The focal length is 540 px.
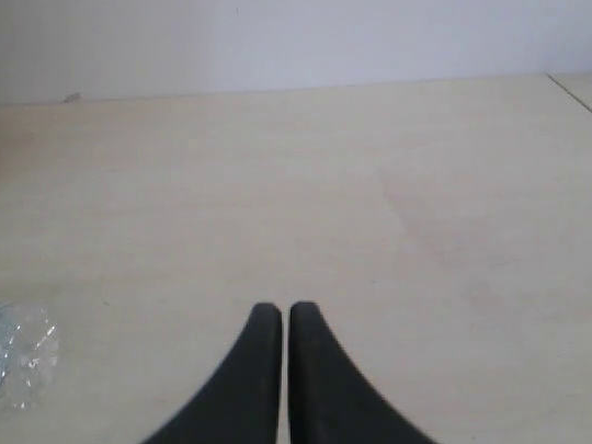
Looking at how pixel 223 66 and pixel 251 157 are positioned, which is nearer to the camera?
pixel 251 157

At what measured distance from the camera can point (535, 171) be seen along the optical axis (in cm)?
49.0

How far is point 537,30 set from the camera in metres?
0.633

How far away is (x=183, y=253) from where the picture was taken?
415 mm

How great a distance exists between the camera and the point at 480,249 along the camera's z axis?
1.334ft

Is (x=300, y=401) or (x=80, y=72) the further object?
(x=80, y=72)

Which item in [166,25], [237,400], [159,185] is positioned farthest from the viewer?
[166,25]

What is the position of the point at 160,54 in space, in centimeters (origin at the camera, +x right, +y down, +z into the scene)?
(-15.9, -19.6, 62.5)

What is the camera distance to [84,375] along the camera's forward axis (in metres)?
0.328

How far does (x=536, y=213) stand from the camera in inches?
17.34

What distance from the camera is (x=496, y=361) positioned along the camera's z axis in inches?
12.81

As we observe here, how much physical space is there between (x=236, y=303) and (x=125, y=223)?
0.457ft

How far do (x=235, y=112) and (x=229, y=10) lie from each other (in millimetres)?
113

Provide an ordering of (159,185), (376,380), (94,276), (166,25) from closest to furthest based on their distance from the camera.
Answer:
(376,380)
(94,276)
(159,185)
(166,25)

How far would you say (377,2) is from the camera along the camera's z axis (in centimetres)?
60.2

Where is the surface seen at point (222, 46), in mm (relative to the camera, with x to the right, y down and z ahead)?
(-86, -205, 622)

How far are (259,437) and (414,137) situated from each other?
0.513 metres

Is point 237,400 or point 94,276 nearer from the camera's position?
point 237,400

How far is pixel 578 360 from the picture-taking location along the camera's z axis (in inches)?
12.76

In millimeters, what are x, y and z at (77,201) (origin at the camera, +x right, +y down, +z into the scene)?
(-194, -19, 480)

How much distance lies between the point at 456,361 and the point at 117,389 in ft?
0.650

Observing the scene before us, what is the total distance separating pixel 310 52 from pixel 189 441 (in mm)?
611

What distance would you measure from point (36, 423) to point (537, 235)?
0.359 metres
